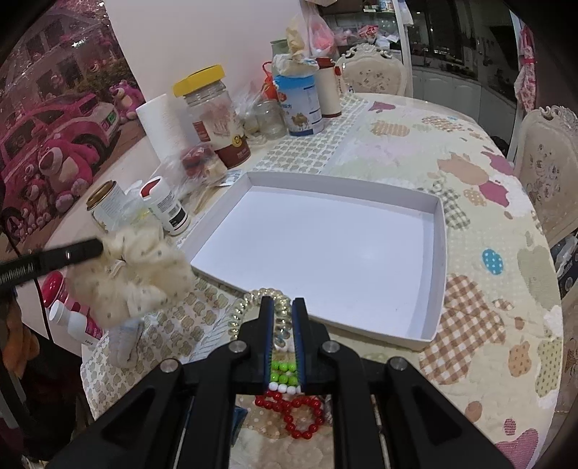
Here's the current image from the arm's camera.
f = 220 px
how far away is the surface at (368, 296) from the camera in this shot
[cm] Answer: around 22.5 cm
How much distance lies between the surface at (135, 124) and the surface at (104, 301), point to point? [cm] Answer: around 45.0 cm
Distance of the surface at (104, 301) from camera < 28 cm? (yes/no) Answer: yes
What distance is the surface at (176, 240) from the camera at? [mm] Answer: around 379 mm
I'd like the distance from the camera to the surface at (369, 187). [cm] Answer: around 30.2 cm
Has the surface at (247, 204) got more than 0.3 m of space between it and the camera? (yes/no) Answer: yes
